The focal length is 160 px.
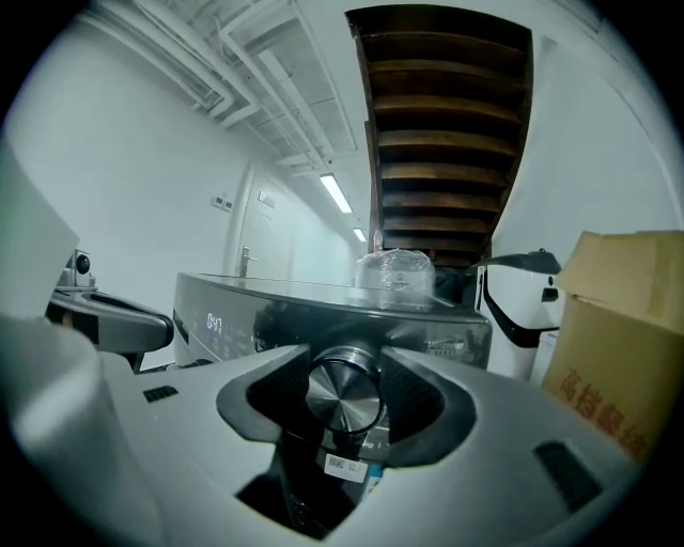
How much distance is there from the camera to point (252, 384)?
5.3 centimetres

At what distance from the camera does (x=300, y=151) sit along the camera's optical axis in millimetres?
1633

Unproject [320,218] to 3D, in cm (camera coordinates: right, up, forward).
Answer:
(-46.3, 104.1, 315.3)

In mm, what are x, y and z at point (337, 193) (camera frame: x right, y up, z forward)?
(-94, 1220, 2443)

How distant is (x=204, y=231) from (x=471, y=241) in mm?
2753

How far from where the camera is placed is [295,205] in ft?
7.77

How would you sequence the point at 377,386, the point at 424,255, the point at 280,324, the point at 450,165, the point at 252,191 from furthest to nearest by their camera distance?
the point at 252,191, the point at 450,165, the point at 424,255, the point at 280,324, the point at 377,386

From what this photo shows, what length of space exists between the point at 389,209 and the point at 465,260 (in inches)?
46.25

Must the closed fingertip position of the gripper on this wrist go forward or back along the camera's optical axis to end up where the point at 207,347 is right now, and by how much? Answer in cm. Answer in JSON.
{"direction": "forward", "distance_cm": 6.3}

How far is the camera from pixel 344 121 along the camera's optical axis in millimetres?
1212

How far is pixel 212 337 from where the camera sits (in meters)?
0.17

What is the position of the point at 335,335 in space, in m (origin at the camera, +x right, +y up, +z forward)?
(-0.006, -0.050, 0.117)

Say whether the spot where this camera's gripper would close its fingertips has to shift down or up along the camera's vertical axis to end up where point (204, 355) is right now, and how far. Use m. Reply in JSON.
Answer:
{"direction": "down", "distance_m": 0.067}

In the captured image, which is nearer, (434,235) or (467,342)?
(467,342)

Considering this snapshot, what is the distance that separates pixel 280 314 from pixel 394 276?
2.897 ft

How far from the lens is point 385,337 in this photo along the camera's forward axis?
0.11m

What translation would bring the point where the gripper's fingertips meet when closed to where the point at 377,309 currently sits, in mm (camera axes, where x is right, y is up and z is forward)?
(34, 22, 17)

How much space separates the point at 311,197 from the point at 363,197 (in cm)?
101.7

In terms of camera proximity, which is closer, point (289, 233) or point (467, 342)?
point (467, 342)

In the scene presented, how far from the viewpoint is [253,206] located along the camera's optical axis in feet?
5.35

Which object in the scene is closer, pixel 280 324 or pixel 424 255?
pixel 280 324

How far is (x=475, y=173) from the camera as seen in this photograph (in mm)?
1019

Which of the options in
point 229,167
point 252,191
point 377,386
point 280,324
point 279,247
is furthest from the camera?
point 279,247

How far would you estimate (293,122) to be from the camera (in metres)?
1.17

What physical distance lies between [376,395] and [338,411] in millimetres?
29

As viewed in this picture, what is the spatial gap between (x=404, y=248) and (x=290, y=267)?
1625 millimetres

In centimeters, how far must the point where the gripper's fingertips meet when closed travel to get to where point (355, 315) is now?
2.7
